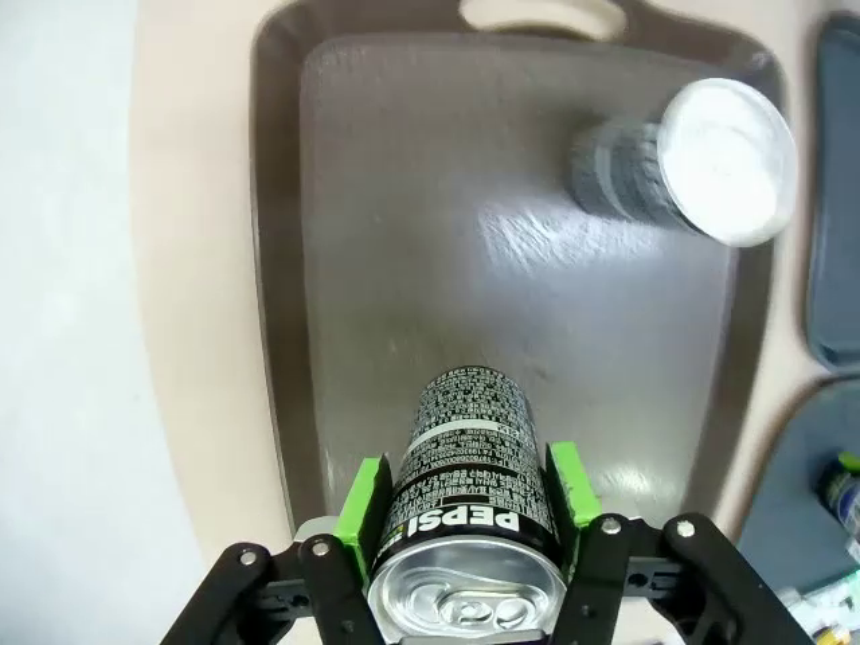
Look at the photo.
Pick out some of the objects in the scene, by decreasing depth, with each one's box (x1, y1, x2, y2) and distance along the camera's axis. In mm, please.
1. dark gray tray: [739, 380, 860, 591]; 333 mm
2. brown plastic tray: [251, 0, 781, 524]; 289 mm
3. dark gray tray: [253, 0, 779, 523]; 246 mm
4. can with white lid: [570, 78, 798, 247]; 125 mm

